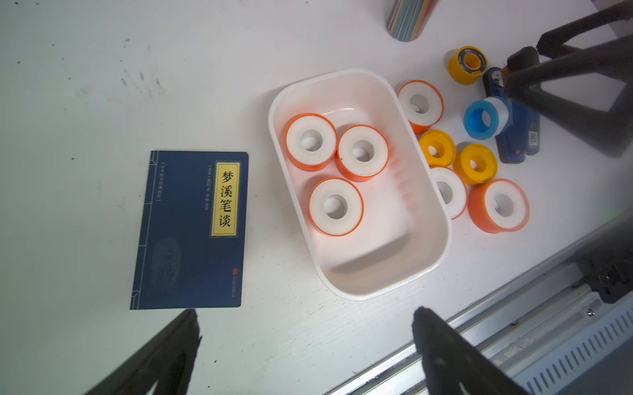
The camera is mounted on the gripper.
In camera coordinates, the yellow label has a depth of 296 mm.
Side to side, the width of the orange-rimmed roll seen at 497,199 is about 80 mm.
Measured from the camera, the closer of the navy booklet and the orange-rimmed roll seen at 497,199 is the navy booklet.
